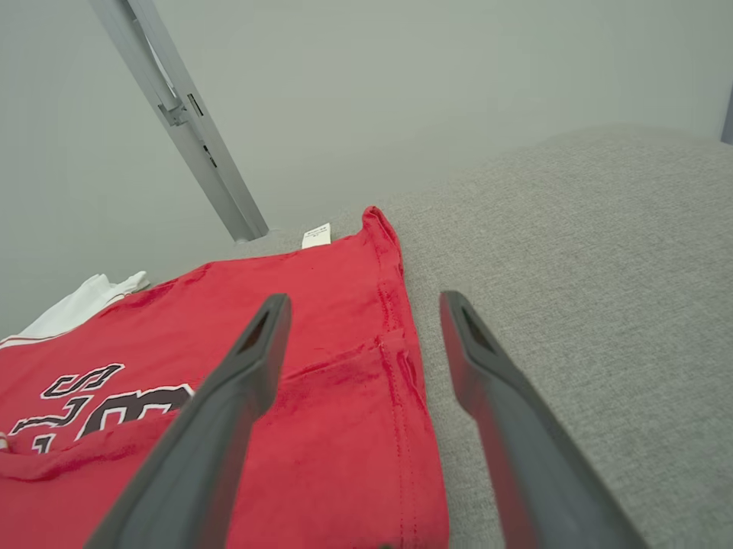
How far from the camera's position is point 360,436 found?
174mm

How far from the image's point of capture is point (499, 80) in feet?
2.084

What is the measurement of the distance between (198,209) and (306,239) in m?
0.441

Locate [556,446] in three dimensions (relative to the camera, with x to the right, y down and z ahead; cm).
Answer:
(3.2, 2.9, 6.4)

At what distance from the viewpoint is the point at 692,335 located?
0.180 metres

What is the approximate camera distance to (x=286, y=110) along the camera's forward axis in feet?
1.996

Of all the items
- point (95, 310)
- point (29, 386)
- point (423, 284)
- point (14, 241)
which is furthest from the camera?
point (14, 241)

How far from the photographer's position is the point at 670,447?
0.148 metres

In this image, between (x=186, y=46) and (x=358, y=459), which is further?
(x=186, y=46)

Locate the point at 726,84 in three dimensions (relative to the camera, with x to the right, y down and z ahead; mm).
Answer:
(674, -357, 695)

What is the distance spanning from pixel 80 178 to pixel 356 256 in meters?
0.607

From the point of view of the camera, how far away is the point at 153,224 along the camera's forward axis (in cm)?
69.0

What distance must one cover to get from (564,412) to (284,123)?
1.943 feet

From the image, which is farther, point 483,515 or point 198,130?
point 198,130

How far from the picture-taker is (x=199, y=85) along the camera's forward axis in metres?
0.569

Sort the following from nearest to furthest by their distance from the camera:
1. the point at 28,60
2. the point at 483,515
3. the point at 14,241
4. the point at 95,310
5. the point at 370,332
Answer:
the point at 483,515
the point at 370,332
the point at 95,310
the point at 28,60
the point at 14,241

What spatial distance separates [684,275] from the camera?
20.8cm

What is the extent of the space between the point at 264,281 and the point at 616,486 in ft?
0.826

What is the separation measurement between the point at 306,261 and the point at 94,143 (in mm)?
533

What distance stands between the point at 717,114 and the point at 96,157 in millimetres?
1152

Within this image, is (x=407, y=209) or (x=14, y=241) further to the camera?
(x=14, y=241)

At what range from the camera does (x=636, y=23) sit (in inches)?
24.25

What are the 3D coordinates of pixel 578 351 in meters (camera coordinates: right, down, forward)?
(0.104, 0.038, 0.188)
